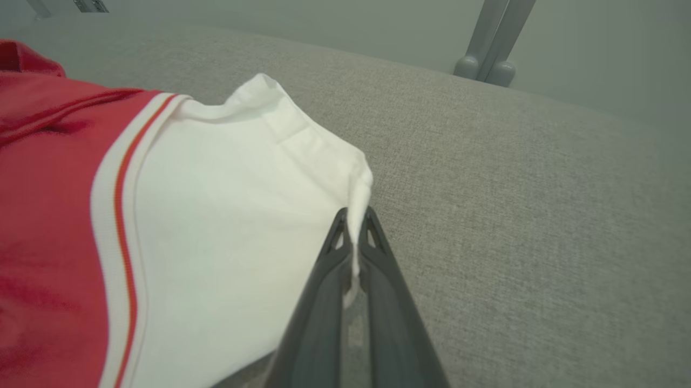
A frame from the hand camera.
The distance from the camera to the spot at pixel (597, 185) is 6 in.
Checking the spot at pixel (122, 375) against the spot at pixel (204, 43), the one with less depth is the spot at pixel (122, 375).
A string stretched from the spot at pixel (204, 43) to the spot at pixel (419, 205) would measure 11 in.
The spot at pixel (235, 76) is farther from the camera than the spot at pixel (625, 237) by 3 in.
